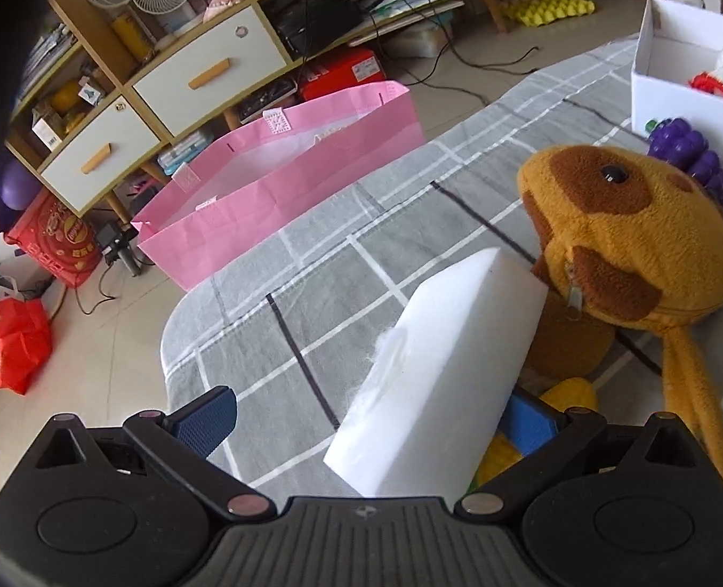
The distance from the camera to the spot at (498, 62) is 30.8 inches.
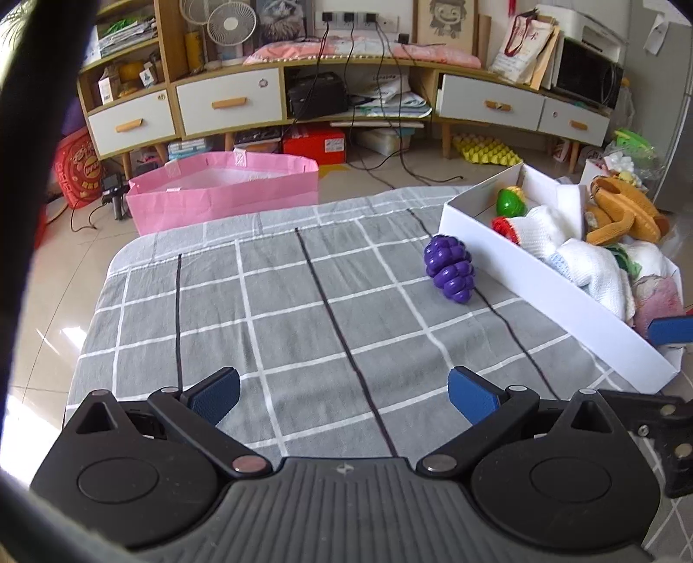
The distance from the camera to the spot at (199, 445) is 2.5 inches.
